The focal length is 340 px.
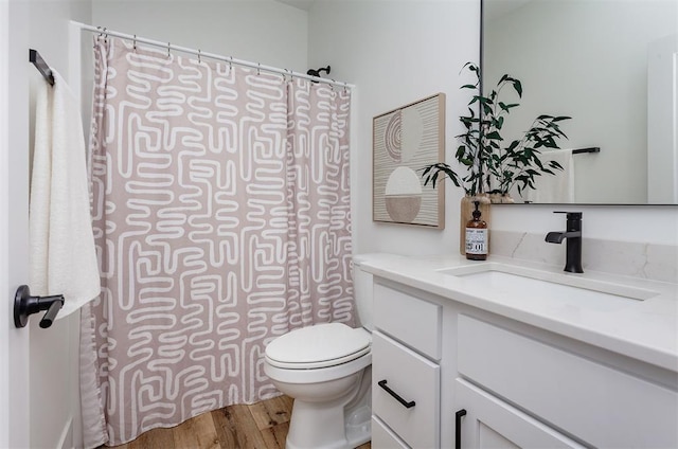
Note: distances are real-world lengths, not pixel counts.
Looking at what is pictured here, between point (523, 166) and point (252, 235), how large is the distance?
132 centimetres

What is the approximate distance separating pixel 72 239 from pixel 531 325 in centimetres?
123

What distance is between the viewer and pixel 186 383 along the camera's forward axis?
5.58ft

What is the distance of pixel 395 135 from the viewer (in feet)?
5.82

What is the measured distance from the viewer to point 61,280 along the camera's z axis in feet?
3.14

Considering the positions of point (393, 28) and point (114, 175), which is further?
point (393, 28)

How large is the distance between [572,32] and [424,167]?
0.71 meters

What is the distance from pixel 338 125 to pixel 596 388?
1842 mm

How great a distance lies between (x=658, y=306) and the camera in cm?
64

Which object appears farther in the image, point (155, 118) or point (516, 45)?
point (155, 118)

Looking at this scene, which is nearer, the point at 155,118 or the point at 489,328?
the point at 489,328

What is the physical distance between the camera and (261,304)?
1.87m

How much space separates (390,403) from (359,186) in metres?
1.35

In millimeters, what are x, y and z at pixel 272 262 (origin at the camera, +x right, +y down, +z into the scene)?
(-369, 210, 1890)

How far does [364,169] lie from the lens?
6.78ft

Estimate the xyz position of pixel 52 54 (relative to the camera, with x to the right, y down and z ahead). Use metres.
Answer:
(-1.01, -0.60, 1.20)

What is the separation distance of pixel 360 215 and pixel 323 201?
0.84ft

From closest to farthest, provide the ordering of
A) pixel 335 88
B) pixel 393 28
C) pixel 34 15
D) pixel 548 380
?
pixel 548 380 → pixel 34 15 → pixel 393 28 → pixel 335 88

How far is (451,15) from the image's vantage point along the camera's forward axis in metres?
1.48

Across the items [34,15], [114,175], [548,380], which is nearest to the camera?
[548,380]

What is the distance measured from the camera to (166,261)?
1637 millimetres

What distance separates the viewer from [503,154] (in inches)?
49.8

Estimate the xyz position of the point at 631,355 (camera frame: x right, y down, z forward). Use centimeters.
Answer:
(41, 18, 47)
